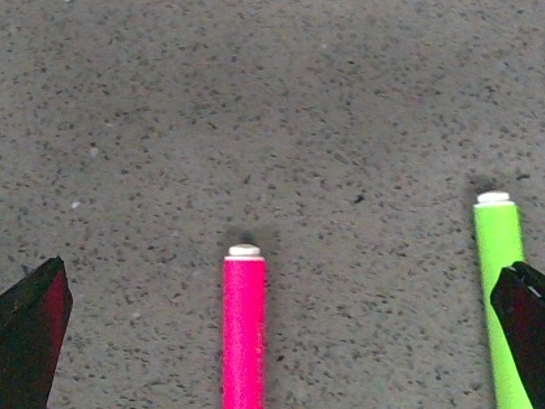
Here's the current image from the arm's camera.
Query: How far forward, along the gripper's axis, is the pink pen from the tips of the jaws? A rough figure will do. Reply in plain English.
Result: The pink pen lies ahead of the gripper tips, along the gripper axis, by 2 inches.
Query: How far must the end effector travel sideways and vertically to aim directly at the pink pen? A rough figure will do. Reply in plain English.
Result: To line the gripper up with the pink pen, it should move 0 inches left and 3 inches down.
